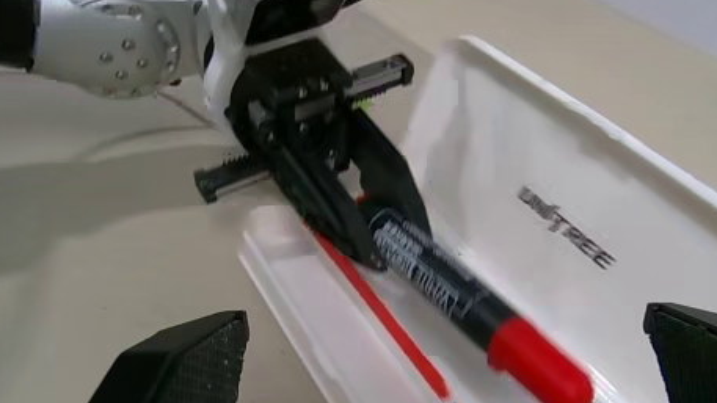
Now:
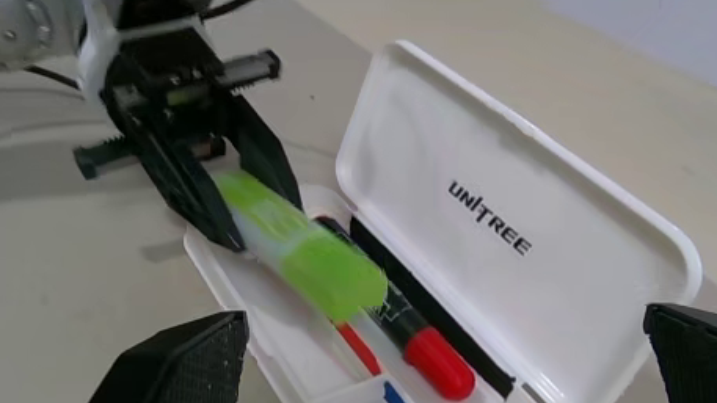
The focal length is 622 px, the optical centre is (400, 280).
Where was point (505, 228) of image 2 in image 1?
[584, 239]
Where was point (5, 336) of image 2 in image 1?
[62, 353]
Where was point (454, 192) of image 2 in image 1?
[525, 198]
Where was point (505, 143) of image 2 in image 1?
[587, 148]
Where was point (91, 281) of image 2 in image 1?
[149, 295]
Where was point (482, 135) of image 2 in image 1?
[560, 140]
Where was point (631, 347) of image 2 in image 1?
out of view
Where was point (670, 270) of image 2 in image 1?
out of view
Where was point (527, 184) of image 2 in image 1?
[612, 192]
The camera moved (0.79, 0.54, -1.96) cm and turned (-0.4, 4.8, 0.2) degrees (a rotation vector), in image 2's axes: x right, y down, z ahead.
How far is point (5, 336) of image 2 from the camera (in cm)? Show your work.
Match in image 1: (62, 353)
Lens distortion: small
Corrected for the turn = (62, 353) rotated by (0.4, -4.8, -0.2) degrees = (-8, 354)
Shift in y = 354 - 336 = 18 px
Pixels from centre = 354 - 280 = 74 px
Depth = (focal length * move down - pixels from centre * move ahead) / shift = (622 * 0.54 - 74 * (-1.96)) / 18 = (335.88 - (-145.04)) / 18 = 480.92 / 18 = 26.7 cm
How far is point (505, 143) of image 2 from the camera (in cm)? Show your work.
Match in image 1: (587, 148)
Lens distortion: small
Corrected for the turn = (587, 148) rotated by (0.4, -4.8, -0.2) degrees = (531, 146)
Shift in x = 531 - 505 = 26 px
Pixels from centre = 531 - 400 = 131 px
Depth = (focal length * move right - pixels from centre * move ahead) / shift = (622 * 0.79 - 131 * (-1.96)) / 26 = (491.38 - (-256.76)) / 26 = 748.14 / 26 = 28.8 cm
